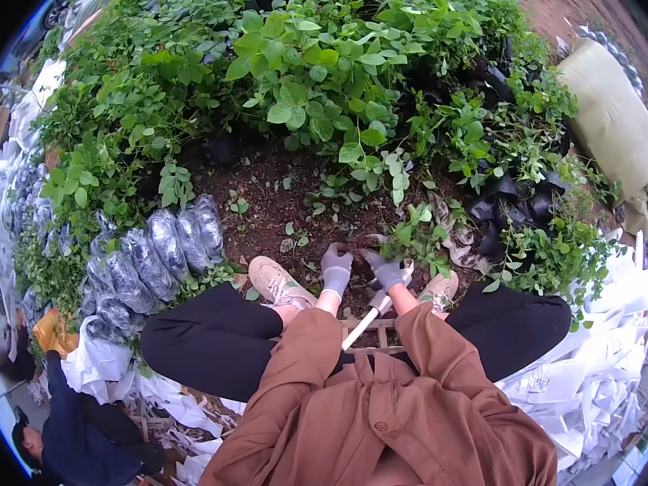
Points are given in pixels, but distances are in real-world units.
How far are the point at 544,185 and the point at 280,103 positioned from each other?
2.416 feet

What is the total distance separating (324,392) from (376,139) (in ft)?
1.358

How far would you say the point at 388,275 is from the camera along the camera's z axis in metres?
0.527

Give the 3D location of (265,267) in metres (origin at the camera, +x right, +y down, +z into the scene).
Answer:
(-0.157, 0.063, 0.649)

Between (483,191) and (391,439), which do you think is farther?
(483,191)

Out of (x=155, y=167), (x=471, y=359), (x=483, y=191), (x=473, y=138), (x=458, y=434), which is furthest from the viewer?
(x=483, y=191)

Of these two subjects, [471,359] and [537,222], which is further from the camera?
[537,222]

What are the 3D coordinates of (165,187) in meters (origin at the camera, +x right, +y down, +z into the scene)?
(-0.389, -0.137, 0.509)

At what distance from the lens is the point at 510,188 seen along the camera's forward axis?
53.6cm

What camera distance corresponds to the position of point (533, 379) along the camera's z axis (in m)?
0.538

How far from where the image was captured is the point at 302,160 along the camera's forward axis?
69.1 centimetres

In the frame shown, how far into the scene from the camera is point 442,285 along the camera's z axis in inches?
25.64

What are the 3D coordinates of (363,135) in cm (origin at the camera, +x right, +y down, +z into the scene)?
(6.9, -19.5, 41.9)

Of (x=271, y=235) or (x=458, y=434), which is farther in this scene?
(x=271, y=235)

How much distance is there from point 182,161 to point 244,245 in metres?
0.347

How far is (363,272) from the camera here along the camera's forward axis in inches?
27.14

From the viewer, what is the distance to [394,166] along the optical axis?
1.741 feet

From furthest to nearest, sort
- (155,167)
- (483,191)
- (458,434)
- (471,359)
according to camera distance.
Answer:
(483,191), (155,167), (471,359), (458,434)

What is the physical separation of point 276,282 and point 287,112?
0.427m

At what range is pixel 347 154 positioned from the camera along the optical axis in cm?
42.7

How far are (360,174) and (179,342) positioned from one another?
510 millimetres

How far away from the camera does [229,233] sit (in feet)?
2.255

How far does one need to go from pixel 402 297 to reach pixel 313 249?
28.5cm
